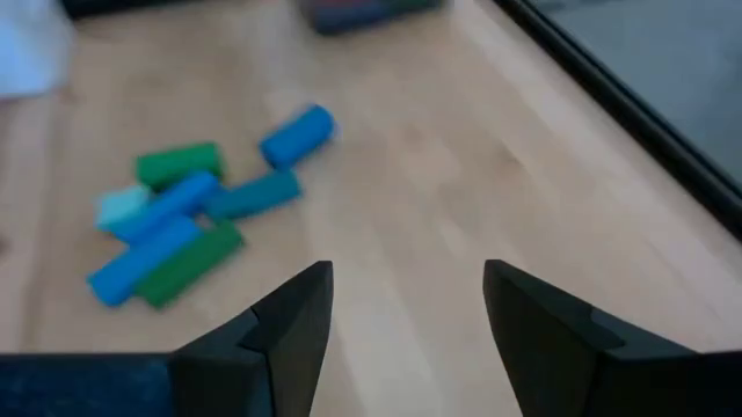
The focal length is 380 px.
Between the blue cylinder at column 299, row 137 and the light blue block at column 122, row 203, which sits closer to the robot's fingertips?

blue cylinder

Could you check whether the gripper is right or left of the green block at column 202, row 255 in this image?

right

In the image, should the green block at column 202, row 255 move up or down to reach the blue cylinder?

up

Moving 9 centimetres along the pointing direction, do the gripper's fingertips undershoot the green block at column 202, row 255? (yes/no)

yes

